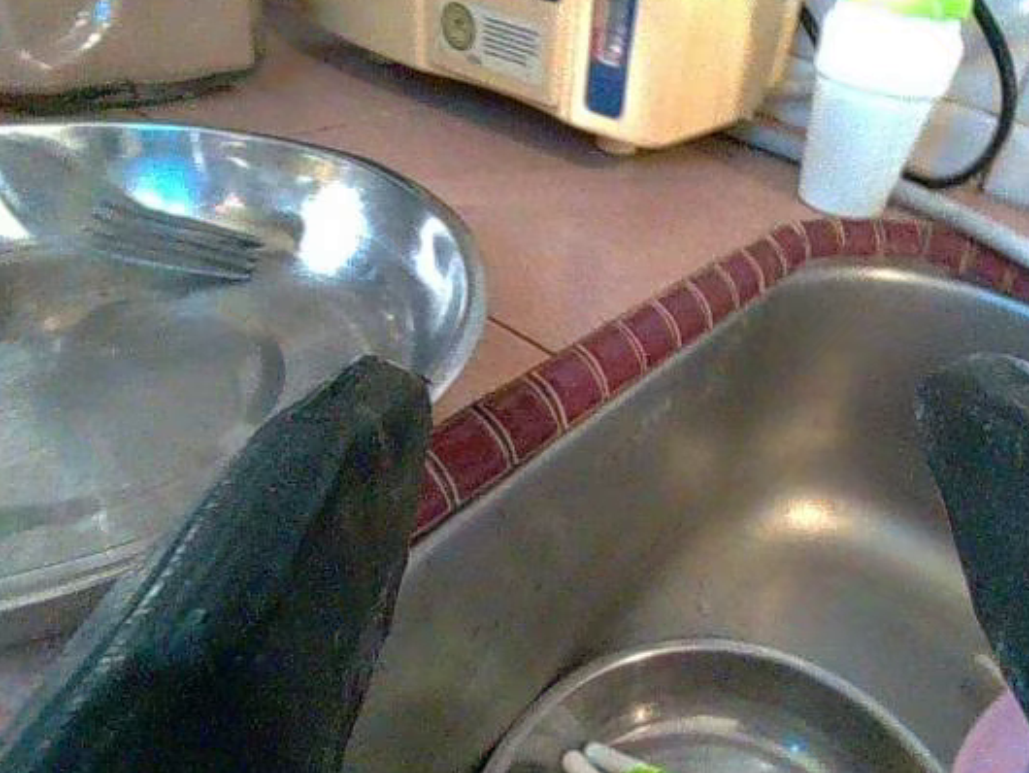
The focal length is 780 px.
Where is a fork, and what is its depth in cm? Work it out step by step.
Position in the image: (129, 232)
Endpoints: (90, 218), (254, 266)
Size in pixels = √((254 - 90)² + (266 - 218)²) = 171 px
Physical size ≈ 4.8 cm
Distance from the camera = focal length × physical size / size in pixels = 780 × 4.8 / 171 = 21.9 cm
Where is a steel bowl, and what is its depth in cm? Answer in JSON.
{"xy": [138, 371], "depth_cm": 19.3}
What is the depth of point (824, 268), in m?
0.315
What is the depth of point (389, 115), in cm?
34.9
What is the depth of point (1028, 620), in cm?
7.9
